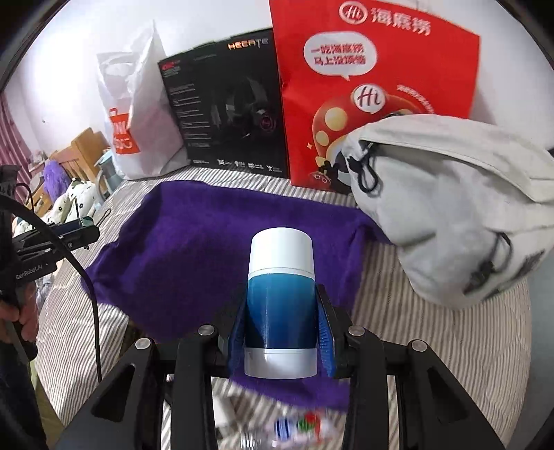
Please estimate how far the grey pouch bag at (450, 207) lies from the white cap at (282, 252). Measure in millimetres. 131 mm
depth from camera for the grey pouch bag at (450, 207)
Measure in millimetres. 121 mm
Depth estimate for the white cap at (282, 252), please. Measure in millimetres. 100 mm
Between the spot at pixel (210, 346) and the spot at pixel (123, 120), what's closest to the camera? the spot at pixel (210, 346)
